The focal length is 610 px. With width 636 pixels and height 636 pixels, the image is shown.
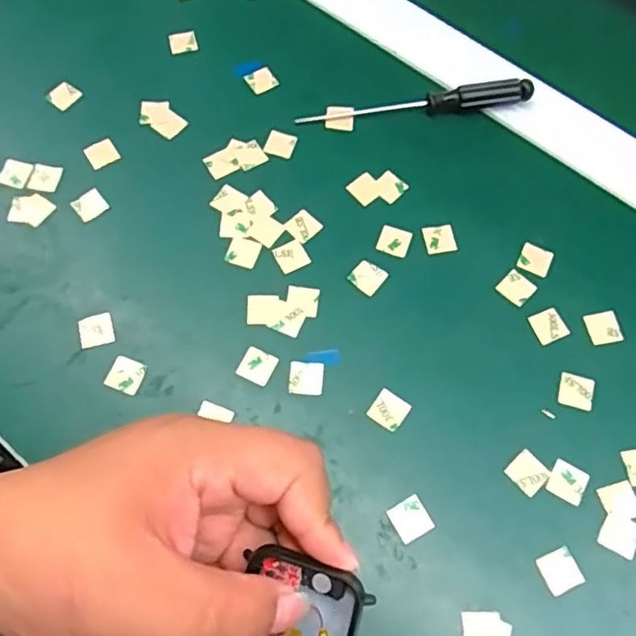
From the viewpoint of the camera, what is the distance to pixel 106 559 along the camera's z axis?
18.3cm

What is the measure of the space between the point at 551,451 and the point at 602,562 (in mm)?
49

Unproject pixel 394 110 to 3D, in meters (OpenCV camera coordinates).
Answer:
(0.043, -0.117, 0.344)

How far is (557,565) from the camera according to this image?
257 millimetres

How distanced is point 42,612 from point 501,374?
0.692 ft

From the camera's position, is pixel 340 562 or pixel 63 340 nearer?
pixel 340 562

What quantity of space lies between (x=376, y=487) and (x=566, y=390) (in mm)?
102

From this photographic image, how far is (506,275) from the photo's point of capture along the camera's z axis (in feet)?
1.014

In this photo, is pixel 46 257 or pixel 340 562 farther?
pixel 46 257

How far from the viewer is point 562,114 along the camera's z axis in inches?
13.64

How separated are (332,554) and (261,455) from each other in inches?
1.71

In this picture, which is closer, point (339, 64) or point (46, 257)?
point (46, 257)

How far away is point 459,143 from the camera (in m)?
0.343

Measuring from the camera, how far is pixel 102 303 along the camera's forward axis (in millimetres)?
299

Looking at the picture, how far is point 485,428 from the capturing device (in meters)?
0.280

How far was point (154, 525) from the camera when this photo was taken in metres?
0.191

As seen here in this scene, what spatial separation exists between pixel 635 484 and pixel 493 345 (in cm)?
8.7

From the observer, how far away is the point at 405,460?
0.897ft

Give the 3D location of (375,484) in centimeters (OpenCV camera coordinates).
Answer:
(2.5, 7.3, 26.9)

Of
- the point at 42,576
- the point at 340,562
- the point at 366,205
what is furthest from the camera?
the point at 366,205

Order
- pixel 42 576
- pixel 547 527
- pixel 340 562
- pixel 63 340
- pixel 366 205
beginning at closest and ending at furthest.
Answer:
pixel 42 576 → pixel 340 562 → pixel 547 527 → pixel 63 340 → pixel 366 205

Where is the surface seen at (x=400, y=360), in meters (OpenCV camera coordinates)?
(0.040, 0.020, 0.293)

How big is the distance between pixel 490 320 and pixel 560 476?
0.079m
